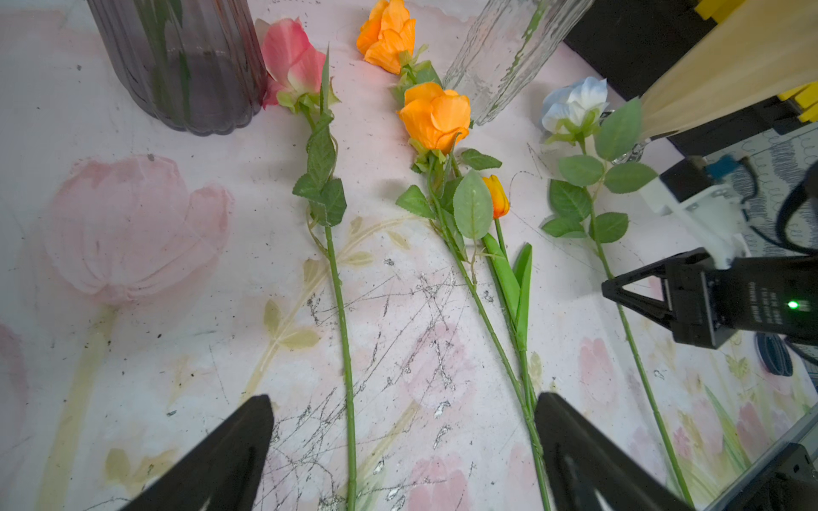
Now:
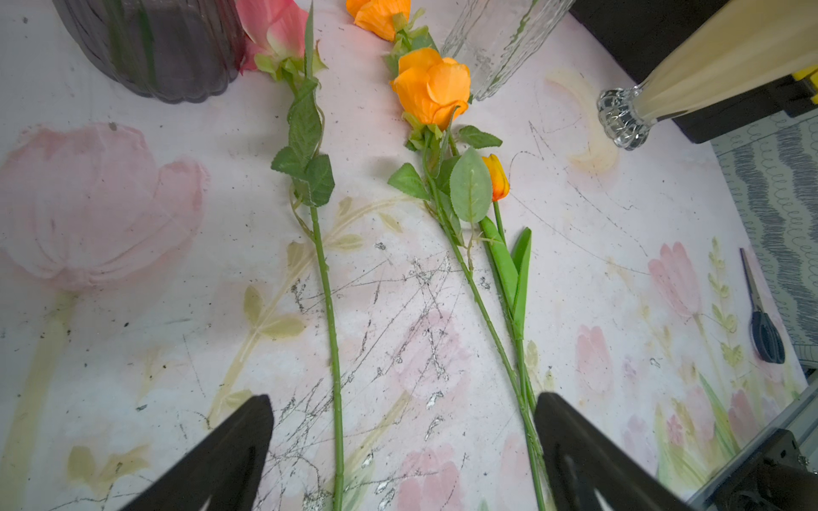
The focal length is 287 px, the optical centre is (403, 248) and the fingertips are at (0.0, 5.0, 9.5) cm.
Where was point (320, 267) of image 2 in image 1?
[333, 282]
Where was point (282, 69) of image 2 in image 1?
[300, 103]
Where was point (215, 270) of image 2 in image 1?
[238, 285]
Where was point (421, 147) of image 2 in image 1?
[426, 170]
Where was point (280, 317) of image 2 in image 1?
[297, 329]
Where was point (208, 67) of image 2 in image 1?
[235, 103]
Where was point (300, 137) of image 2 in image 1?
[316, 164]
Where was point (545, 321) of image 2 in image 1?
[547, 333]
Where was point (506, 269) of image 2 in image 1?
[509, 283]
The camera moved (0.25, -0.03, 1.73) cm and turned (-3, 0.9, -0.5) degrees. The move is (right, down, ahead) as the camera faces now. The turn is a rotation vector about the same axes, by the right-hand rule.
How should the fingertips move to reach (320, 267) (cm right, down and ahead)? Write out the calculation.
In image 1: (333, 282)
Lens distortion: small
With the camera's turn undone = (333, 282) rotated by (3, -0.9, 0.5) degrees = (328, 266)
Shift in x = 328 − 320 = 8 px, too small to triangulate
Depth ≈ 23.1 cm
Right of the camera = (x − centre x) × depth ÷ focal length = (320 − 403) × 23.1 ÷ 287 = -6.7 cm
Down from the camera = (y − centre y) × depth ÷ focal length = (267 − 248) × 23.1 ÷ 287 = 1.5 cm
From the fingertips = (right, down, depth) − fingertips = (-6.7, 1.5, 23.1) − (0.0, 5.0, 9.5) = (-6.7, -3.5, 13.6) cm
If I closed now, would that point be between the fingertips? no
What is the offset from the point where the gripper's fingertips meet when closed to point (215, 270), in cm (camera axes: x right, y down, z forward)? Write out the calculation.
In image 1: (238, 285)
Lens distortion: small
With the camera's turn undone = (238, 285) rotated by (3, -0.9, 0.5) degrees = (233, 269)
Shift in x = 233 − 215 = 18 px
Pixels from centre = 233 − 403 = -170 px
Depth = (focal length × move right − pixels from centre × move ahead) ÷ shift = (287 × 0.25 − (-170) × 1.73) ÷ 18 = (71.75 − (-294.1)) ÷ 18 = 365.85 ÷ 18 = 20.3 cm
Right of the camera ≈ -13.3 cm
Down from the camera ≈ 1.4 cm
From the fingertips = (right, down, depth) − fingertips = (-13.3, 1.4, 20.3) − (0.0, 5.0, 9.5) = (-13.3, -3.6, 10.8) cm
If I closed now, would that point be between the fingertips? no
